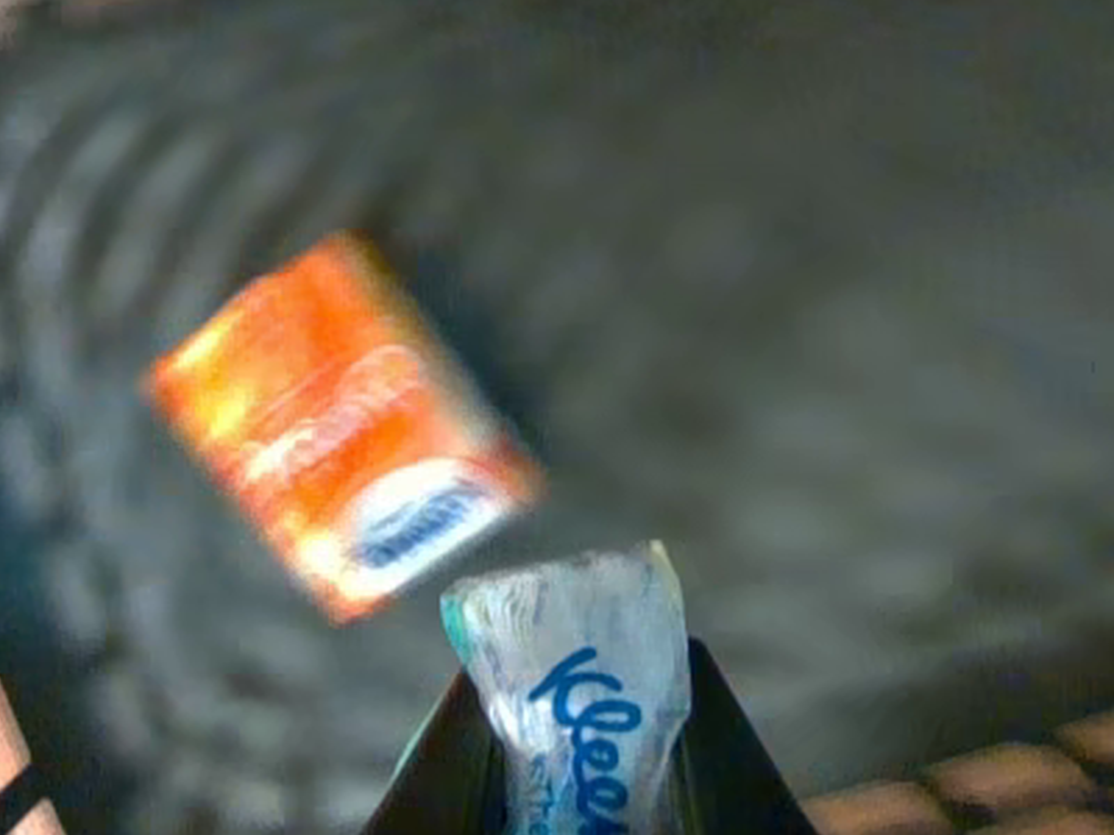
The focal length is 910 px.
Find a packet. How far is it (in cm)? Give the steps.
Pixel: (569, 638)
Endpoints: (498, 737), (689, 699)
Apparent span = √((689 - 498)² + (737 - 699)²) = 195 px
Actual span ≈ 1.7 cm
Depth = focal length × actual span / apparent span = 910 × 1.7 / 195 = 7.9 cm
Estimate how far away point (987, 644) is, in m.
0.242
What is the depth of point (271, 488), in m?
0.197
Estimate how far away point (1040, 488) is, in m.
0.235
